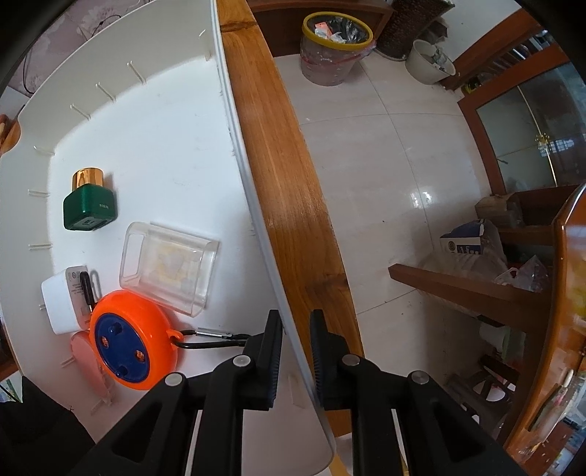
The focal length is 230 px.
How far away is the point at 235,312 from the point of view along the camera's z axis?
0.149m

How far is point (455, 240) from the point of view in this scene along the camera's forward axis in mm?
766

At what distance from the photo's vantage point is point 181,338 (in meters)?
0.130

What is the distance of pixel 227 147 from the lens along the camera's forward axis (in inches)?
5.50

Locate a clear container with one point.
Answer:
[169, 267]

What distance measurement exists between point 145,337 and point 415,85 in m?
1.393

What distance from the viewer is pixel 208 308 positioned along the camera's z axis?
5.81 inches

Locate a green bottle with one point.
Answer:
(89, 204)

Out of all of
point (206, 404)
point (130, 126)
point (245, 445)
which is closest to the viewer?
point (206, 404)

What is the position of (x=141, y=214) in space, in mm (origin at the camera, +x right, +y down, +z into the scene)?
(-117, -34, 138)

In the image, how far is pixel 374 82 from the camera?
2.583 feet

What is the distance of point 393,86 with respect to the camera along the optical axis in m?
0.798

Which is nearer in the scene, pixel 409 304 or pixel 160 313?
pixel 160 313

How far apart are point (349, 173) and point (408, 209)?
294 mm

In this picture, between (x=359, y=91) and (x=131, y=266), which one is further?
(x=359, y=91)

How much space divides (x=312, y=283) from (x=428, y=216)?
0.927 meters

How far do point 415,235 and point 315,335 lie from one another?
0.919m

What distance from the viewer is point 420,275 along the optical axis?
666 millimetres

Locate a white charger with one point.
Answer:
[62, 303]

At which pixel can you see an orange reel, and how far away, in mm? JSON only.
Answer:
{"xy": [131, 341], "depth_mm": 111}

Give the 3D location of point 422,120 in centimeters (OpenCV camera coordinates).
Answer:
(61.7, -67.9, 82.6)
